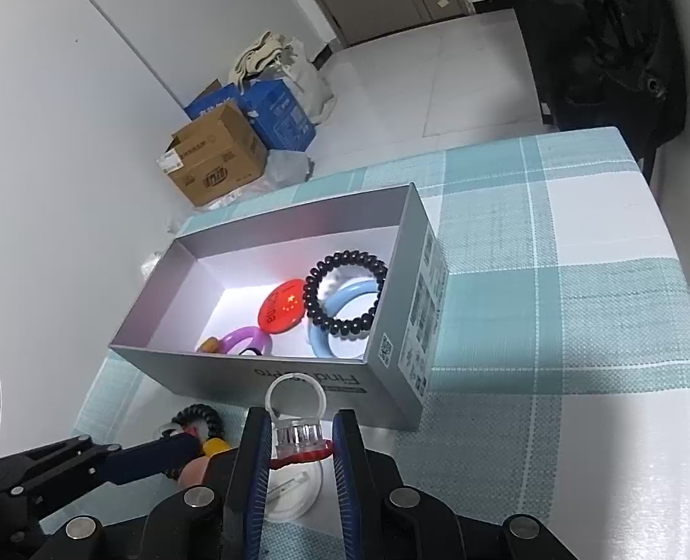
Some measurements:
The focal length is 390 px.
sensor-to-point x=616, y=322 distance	154 mm
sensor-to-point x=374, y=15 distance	2044 mm
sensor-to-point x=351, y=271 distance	232 mm
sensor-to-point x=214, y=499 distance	70 mm
